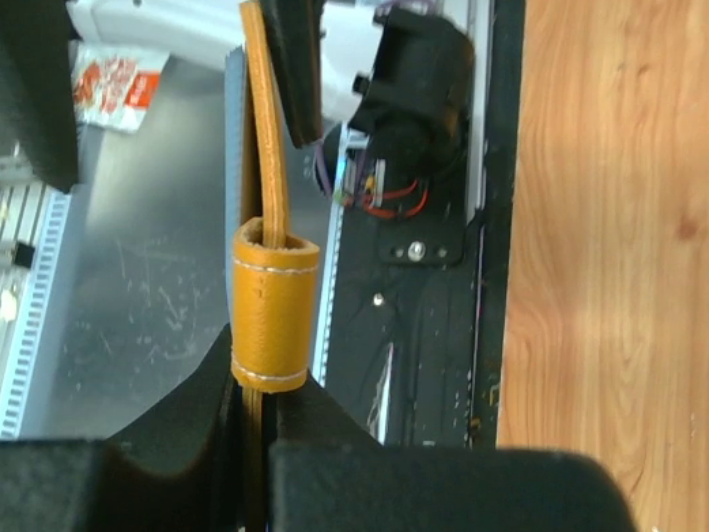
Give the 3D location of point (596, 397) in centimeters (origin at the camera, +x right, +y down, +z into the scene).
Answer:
(16.4, 9.0, 42.0)

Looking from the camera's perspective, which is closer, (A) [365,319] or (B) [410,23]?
(B) [410,23]

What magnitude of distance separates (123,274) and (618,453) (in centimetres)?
47.2

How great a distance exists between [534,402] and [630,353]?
7.2cm

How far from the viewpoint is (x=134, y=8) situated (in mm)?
336

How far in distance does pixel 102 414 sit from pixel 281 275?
548mm

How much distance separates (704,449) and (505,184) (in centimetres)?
22.8

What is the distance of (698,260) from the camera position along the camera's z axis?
0.423 meters

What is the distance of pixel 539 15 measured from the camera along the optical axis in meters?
0.511

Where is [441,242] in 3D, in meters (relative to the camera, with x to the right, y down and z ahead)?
(0.068, -0.019, 0.478)

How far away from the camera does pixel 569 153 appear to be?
1.545ft

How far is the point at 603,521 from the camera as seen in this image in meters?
0.033

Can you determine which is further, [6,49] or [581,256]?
[581,256]

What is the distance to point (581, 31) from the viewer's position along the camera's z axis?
1.619 feet

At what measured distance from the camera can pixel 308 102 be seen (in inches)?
4.29

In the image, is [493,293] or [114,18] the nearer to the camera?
[114,18]

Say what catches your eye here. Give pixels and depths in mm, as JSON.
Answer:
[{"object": "card holder", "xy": [272, 305], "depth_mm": 88}]

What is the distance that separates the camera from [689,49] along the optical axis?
1.513ft
